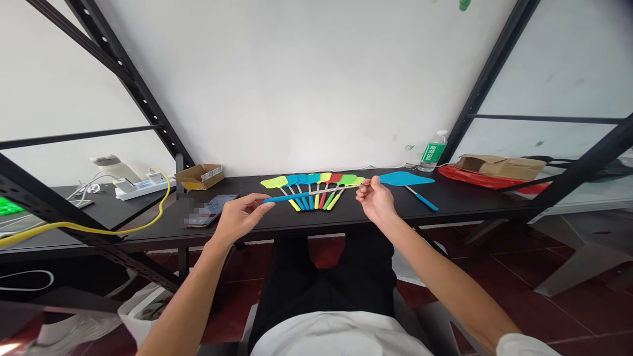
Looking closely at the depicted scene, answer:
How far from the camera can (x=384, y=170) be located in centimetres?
76.2

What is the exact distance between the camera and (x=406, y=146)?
735 mm

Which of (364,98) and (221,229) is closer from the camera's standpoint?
(221,229)

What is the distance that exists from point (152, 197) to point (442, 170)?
3.754ft

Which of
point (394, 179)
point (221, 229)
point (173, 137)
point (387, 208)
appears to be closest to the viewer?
point (221, 229)

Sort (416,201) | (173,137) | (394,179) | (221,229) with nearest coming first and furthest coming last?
(221,229) → (394,179) → (416,201) → (173,137)

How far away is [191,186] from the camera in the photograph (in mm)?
597

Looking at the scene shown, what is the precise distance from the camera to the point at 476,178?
1.852ft

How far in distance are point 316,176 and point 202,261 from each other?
49.3cm

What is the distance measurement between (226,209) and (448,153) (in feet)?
2.991

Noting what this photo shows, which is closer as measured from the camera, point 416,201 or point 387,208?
point 387,208

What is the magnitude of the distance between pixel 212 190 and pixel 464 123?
1.062 meters

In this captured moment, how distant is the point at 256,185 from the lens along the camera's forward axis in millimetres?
631

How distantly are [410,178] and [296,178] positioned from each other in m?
0.431

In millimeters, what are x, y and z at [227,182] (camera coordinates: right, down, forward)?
(-386, 22, 655)

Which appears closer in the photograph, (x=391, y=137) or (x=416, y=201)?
(x=416, y=201)

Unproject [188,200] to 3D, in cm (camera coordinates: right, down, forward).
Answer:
(-44.7, 9.7, 53.5)

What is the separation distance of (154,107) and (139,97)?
4.6 cm

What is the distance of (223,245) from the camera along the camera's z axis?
26.7 cm

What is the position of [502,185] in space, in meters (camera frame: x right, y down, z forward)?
(0.623, 0.030, 0.538)

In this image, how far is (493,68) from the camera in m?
0.511

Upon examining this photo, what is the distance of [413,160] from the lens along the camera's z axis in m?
0.762

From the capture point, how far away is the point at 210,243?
271 mm
